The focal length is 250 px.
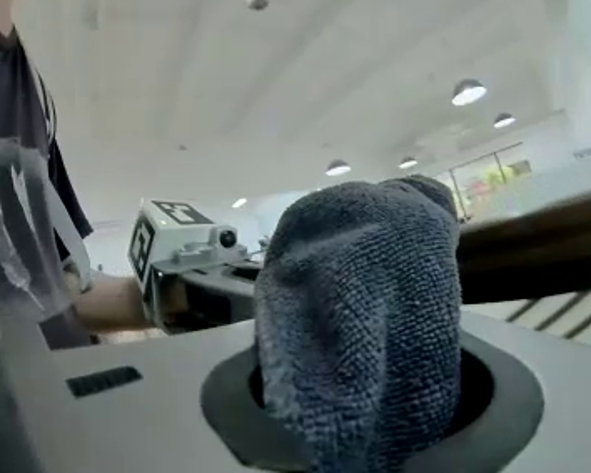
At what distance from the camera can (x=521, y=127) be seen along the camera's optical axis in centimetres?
438.9

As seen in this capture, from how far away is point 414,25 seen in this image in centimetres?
225.5

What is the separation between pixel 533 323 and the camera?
118.0cm

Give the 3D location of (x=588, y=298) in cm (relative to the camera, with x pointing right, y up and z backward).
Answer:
(163.0, -49.0, -85.1)

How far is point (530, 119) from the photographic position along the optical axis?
4.133 m

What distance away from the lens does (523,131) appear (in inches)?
171.19

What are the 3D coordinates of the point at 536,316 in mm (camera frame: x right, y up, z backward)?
(1483, -624, -1156)

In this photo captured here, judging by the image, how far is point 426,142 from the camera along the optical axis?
5698 millimetres

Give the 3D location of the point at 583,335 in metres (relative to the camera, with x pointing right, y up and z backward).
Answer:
(1.648, -0.747, -0.891)

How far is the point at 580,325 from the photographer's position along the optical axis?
2.964 feet

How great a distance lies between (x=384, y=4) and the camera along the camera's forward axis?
199.4 cm

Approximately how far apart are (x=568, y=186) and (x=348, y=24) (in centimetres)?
287.3

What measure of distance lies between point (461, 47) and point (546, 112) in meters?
3.846

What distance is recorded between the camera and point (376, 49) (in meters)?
2.709
